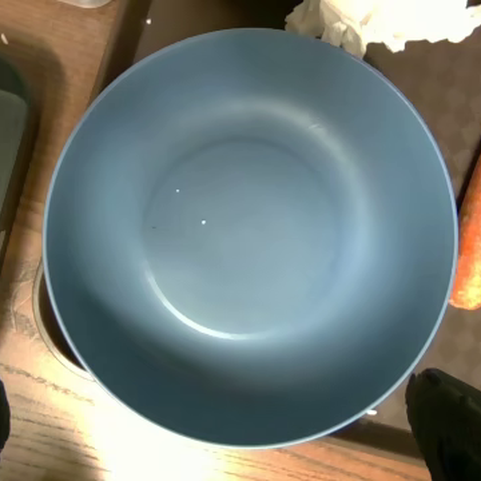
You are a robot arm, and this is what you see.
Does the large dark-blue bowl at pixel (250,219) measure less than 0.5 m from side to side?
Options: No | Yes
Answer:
Yes
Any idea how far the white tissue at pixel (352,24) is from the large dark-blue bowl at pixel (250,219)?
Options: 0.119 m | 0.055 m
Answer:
0.119 m
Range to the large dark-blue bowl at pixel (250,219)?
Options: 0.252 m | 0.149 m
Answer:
0.252 m
